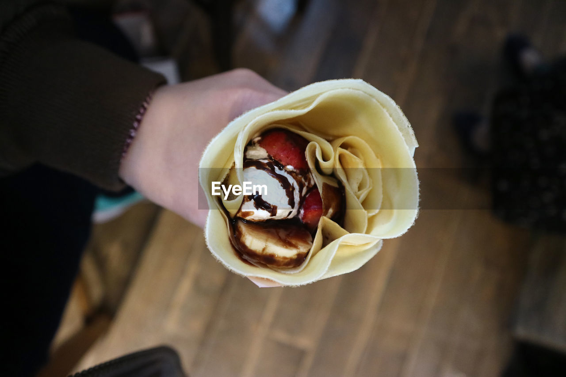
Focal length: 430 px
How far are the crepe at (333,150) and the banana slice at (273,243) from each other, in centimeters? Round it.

Close to 5 cm.

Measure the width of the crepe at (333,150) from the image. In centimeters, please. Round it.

I'd put it at 11 cm.

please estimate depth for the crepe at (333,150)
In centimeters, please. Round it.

It's roughly 21 cm from the lens.

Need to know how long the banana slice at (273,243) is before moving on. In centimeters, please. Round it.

My estimate is 4 cm.

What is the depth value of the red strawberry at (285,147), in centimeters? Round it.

Depth: 21 cm.

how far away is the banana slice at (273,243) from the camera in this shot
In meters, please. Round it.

It's roughly 0.20 m from the lens.

